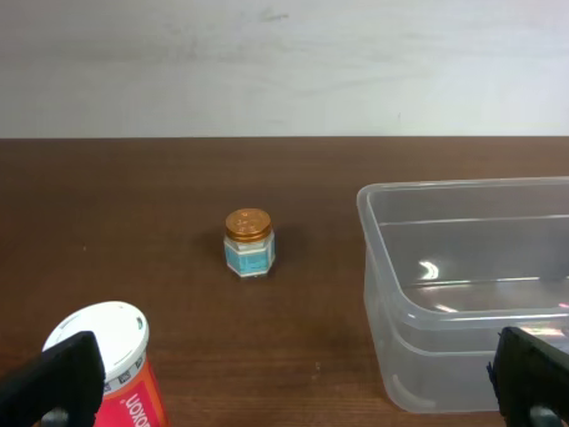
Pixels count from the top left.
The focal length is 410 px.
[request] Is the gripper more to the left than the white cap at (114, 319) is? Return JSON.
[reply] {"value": false}
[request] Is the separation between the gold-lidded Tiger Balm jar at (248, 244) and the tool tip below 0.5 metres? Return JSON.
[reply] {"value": true}
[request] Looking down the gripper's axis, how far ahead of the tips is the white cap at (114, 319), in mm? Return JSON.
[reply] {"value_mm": 55}
